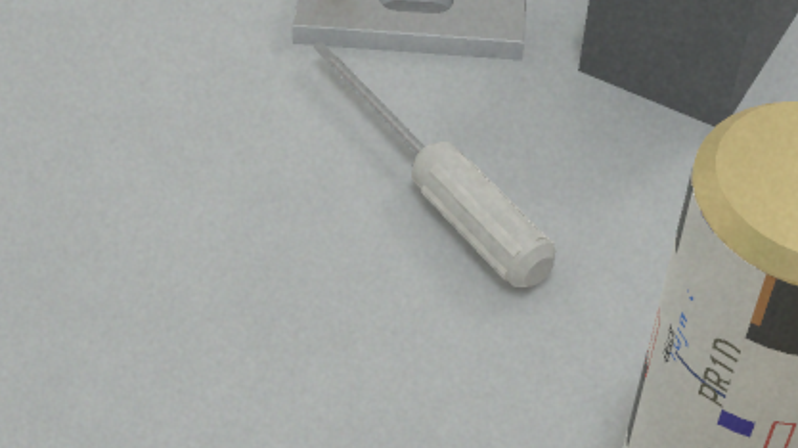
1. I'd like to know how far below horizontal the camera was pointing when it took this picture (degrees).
49
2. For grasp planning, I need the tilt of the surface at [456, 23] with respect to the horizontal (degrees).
0
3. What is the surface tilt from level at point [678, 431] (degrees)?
90
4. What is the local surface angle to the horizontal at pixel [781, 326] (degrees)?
90
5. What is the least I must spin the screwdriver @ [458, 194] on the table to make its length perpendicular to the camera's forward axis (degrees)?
55
